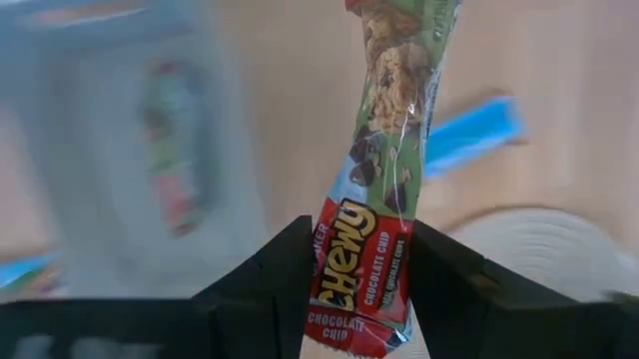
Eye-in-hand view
Question: Please tell me the depth of the point at 467,303 as seen from the camera. Reply in plain English.
Answer: About 2.4 inches from the camera.

Question: which one closer to camera, the point at 386,301 or the point at 448,113? Reply in plain English.
Answer: The point at 386,301, by the look of it.

Question: Pick the farther one: the point at 455,181 or the chewy chocolate chip bar at 374,199. Reply in plain English.
Answer: Probably the point at 455,181.

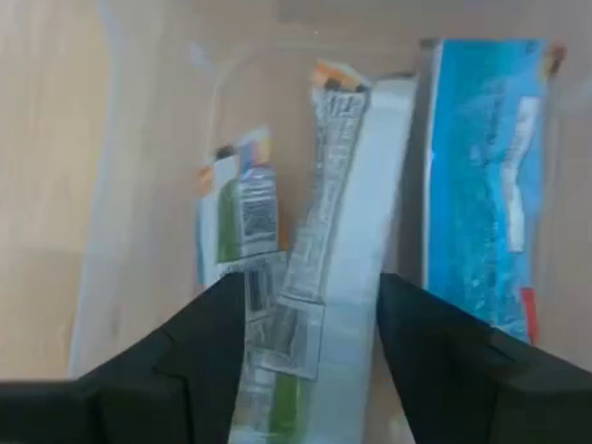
Question: Please tell me the depth of the blue bar at 484,188 as seen from the camera. Reply in plain English.
Answer: About 4.9 inches from the camera.

Question: which one closer to camera, the point at 407,378 or the point at 232,264? Reply in plain English.
Answer: The point at 407,378, by the look of it.

Question: Pick the farther one: the point at 221,25 or the point at 478,166. Reply in plain English.
Answer: Probably the point at 221,25.

